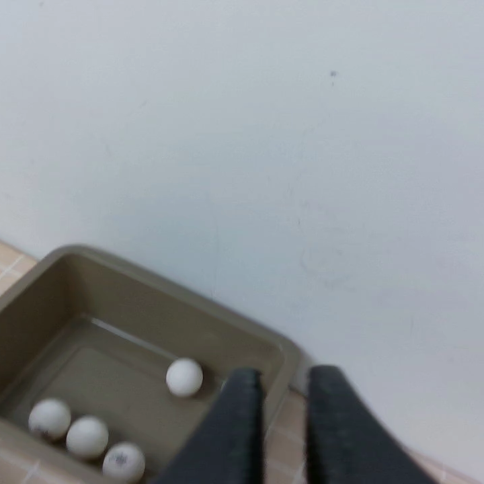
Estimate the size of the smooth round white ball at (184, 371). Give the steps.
Real size ~ 4.1 cm
Endpoints: (184, 358), (184, 396)
Apparent size = 396 - 358 = 38 px
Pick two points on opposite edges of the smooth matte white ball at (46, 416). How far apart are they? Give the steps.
Real size ~ 4.0 cm
Endpoints: (31, 410), (69, 426)
Apparent size = sqrt((69 - 31)**2 + (426 - 410)**2) = 41 px
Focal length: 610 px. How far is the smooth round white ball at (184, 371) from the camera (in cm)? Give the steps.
Distance from the camera = focal length * real size / apparent size = 610 * 4.1 / 38 = 65.8 cm
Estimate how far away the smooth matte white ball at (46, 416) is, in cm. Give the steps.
Distance from the camera = focal length * real size / apparent size = 610 * 4.0 / 41 = 59.5 cm
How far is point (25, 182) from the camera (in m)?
0.71
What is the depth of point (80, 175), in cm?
64.9
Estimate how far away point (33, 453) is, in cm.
53.2
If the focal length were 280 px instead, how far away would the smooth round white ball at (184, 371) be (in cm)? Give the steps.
Distance from the camera = focal length * real size / apparent size = 280 * 4.1 / 38 = 30.2 cm
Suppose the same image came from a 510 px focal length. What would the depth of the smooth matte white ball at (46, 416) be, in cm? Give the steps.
Distance from the camera = focal length * real size / apparent size = 510 * 4.0 / 41 = 49.8 cm
